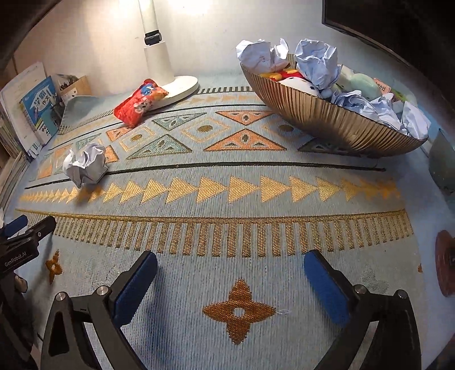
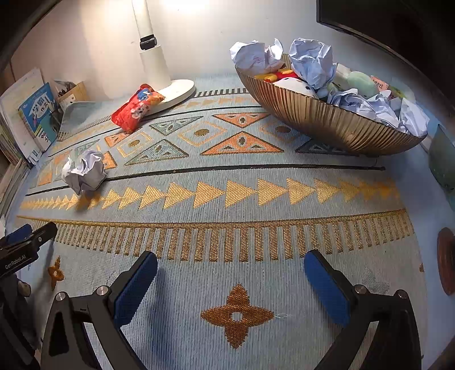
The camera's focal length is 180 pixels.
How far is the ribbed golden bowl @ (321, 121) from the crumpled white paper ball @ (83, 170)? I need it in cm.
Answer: Approximately 23.3 cm.
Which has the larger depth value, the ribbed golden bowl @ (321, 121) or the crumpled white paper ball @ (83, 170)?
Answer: The crumpled white paper ball.
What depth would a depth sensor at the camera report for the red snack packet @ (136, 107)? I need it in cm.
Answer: Approximately 21.7 cm.
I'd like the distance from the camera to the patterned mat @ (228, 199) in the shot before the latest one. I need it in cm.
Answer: Approximately 14.4 cm.
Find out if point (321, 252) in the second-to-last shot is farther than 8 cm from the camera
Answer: Yes.
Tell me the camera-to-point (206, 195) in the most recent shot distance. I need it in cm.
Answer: Approximately 14.9 cm.
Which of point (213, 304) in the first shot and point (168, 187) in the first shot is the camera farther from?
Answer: Point (168, 187) in the first shot.
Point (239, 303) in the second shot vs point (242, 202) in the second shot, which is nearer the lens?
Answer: Point (239, 303) in the second shot.
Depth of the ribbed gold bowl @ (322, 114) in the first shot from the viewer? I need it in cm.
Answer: Approximately 11.0 cm.
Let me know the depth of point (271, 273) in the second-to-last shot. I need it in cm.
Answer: Approximately 10.8 cm.
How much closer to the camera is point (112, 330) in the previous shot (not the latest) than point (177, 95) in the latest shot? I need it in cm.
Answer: 21.7 cm.
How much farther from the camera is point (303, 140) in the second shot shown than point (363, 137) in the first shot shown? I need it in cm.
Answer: 8.0 cm.
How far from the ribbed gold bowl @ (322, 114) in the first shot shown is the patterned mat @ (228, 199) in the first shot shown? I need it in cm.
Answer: Approximately 10.4 cm.
